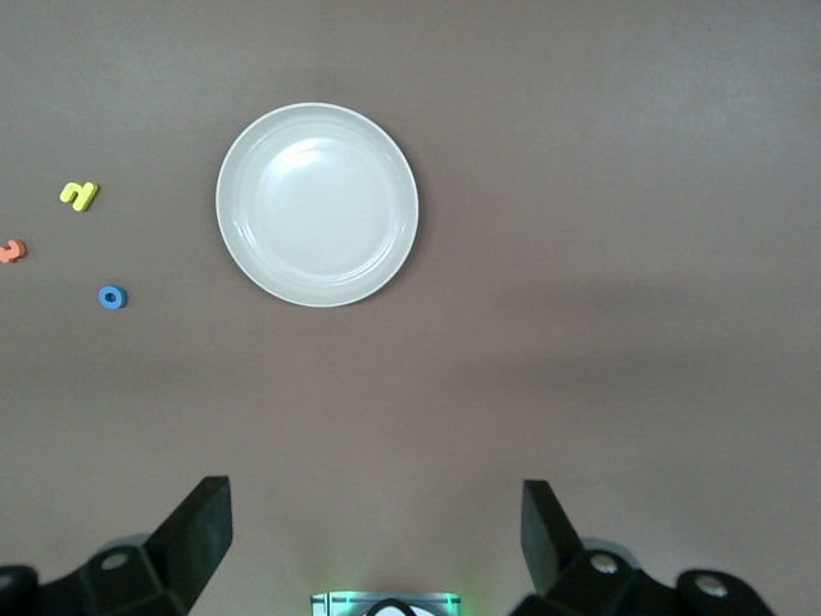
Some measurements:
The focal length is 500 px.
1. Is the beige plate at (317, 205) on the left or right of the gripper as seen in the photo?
Looks like left.
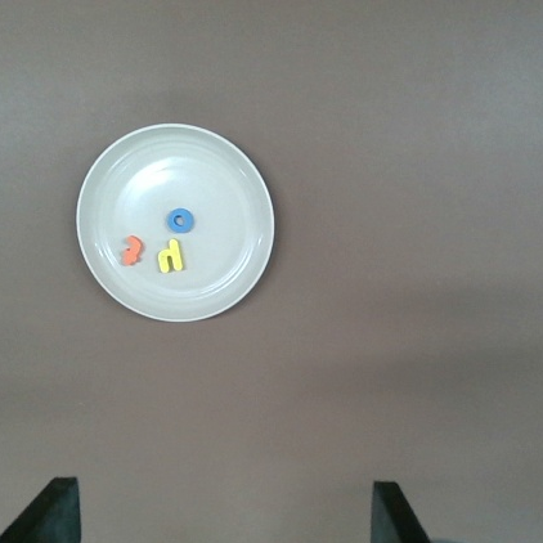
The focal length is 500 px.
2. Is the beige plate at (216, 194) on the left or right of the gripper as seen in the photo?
Looks like left.
